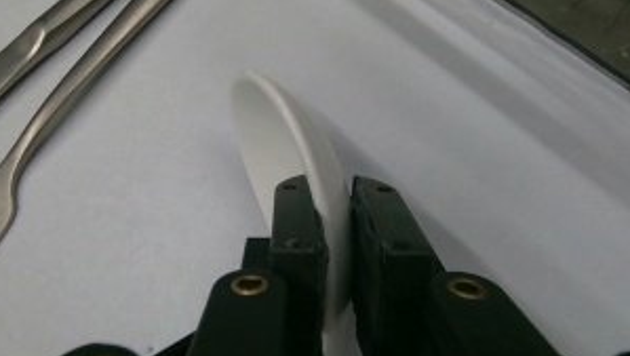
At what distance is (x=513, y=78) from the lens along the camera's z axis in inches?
5.42

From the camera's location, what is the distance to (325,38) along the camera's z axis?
0.474ft

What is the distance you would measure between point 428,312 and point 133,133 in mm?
101

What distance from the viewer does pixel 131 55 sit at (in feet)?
0.47

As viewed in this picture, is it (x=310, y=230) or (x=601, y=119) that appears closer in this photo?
(x=310, y=230)

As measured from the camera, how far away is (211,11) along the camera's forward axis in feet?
0.49

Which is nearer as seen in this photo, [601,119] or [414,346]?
[414,346]

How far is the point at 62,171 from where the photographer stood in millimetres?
129

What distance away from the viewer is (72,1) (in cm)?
14.9

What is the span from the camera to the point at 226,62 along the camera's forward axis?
0.466 ft

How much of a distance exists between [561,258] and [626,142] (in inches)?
1.55

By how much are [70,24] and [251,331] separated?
0.13 m

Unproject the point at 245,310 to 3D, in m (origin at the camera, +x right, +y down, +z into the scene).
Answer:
(-0.010, 0.018, 0.063)

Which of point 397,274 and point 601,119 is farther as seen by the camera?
point 601,119

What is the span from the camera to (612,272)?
0.387 ft

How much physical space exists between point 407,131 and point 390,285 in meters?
0.07

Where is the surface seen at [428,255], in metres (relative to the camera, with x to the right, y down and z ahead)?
(0.018, 0.012, 0.072)

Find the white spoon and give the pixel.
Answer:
[287,152]
